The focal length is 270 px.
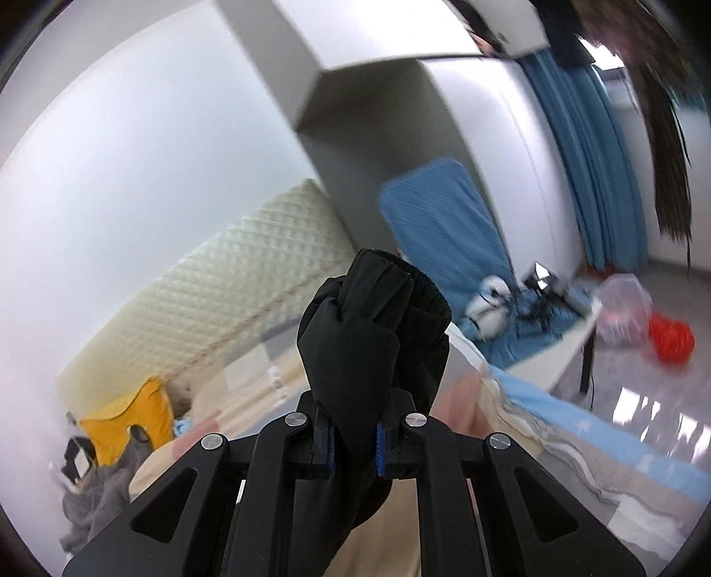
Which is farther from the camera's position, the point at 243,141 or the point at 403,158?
the point at 403,158

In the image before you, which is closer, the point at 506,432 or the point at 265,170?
the point at 506,432

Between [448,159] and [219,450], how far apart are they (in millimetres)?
889

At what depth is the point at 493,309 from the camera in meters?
0.694

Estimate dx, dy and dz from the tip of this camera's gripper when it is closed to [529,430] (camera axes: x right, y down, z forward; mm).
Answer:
(257, 161, 175)

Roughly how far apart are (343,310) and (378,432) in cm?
4.7

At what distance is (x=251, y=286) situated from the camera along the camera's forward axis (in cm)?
97.9

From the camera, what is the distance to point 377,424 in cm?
8.1

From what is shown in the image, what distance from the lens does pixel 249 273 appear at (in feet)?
3.178

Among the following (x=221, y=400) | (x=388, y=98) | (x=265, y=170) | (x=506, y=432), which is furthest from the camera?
(x=265, y=170)

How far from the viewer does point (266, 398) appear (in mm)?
655

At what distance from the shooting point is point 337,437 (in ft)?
0.260

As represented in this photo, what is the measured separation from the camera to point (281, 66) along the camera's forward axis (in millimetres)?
656

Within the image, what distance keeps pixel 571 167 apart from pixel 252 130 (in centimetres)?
151.0

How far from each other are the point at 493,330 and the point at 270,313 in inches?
30.47

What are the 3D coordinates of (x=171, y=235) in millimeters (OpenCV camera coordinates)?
(-734, -243, 913)

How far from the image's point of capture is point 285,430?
0.231ft

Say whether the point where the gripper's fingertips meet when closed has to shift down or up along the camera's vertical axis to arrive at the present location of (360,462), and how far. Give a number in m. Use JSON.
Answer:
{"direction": "down", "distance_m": 0.018}

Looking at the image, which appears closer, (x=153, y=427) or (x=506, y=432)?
(x=506, y=432)

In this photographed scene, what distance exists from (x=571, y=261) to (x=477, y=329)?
905 millimetres

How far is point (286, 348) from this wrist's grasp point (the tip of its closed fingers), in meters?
0.716

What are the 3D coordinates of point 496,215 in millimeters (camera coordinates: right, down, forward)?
(490, -275, 816)

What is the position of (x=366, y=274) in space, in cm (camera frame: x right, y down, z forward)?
(0.6, -0.9, 11.0)

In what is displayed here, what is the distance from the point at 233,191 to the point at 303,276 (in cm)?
45.6

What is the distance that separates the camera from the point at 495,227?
81.7 cm

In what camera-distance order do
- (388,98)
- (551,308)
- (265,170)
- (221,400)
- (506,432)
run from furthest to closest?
(265,170) → (388,98) → (221,400) → (551,308) → (506,432)

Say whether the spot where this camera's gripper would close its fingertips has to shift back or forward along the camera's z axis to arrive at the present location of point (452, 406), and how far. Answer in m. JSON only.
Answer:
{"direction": "forward", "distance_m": 0.272}
